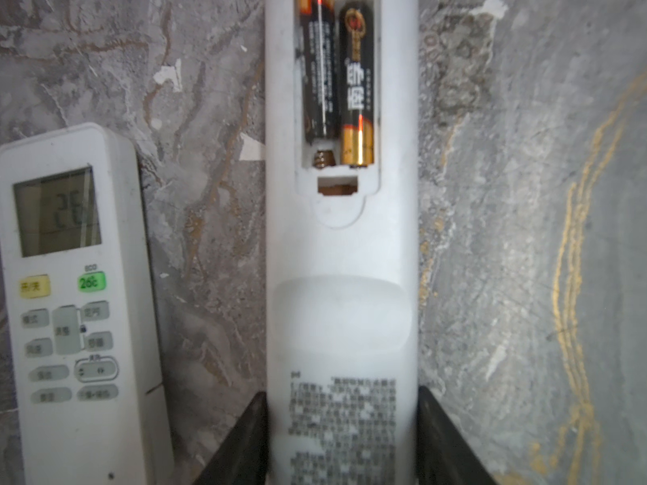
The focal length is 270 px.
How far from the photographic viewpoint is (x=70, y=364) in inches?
4.16

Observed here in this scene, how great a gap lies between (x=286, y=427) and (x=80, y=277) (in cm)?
9.1

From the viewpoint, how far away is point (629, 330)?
80 mm

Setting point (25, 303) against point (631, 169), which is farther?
point (25, 303)

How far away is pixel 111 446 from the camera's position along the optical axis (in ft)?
0.333

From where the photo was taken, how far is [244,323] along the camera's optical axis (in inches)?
4.28

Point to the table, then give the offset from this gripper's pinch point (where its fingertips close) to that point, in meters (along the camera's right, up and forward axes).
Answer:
(548, 252), offset (0.069, 0.050, -0.007)

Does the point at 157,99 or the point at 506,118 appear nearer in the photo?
the point at 506,118

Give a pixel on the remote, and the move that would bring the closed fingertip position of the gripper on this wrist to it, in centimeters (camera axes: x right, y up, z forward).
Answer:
(340, 293), offset (0.0, 3.9, -1.3)

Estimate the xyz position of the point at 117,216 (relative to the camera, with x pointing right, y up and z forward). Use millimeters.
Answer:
(-74, 9, 104)

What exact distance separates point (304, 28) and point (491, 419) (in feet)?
0.433

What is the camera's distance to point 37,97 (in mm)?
132

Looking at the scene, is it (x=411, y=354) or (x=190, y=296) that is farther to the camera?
(x=190, y=296)

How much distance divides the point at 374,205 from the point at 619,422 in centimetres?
10.3

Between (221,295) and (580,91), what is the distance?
0.466 ft

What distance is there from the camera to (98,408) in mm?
103

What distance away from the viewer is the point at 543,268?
3.36 inches

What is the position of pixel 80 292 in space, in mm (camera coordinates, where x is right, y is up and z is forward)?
(-89, -17, 105)

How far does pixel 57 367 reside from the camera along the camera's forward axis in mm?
107
